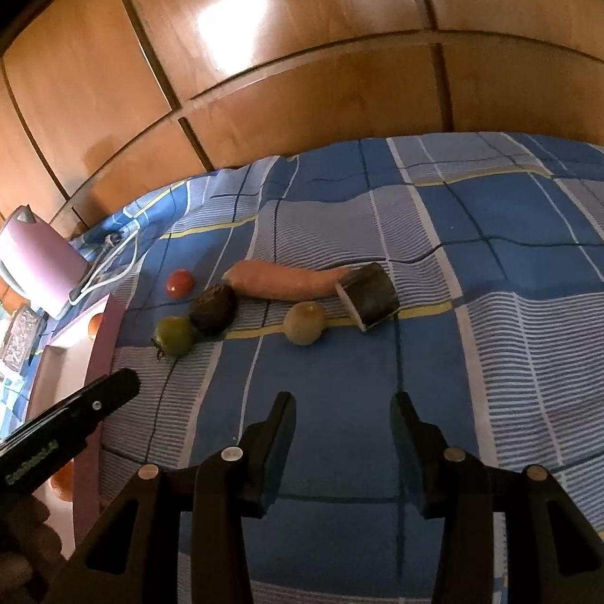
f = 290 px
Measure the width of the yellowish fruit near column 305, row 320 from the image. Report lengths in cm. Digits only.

2.7

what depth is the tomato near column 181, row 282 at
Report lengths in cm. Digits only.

24.1

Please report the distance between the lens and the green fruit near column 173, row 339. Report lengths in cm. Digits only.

19.0

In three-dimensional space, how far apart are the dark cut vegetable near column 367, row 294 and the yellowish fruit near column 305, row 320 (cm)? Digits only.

4.1

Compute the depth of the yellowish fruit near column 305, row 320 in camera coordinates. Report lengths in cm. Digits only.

17.0

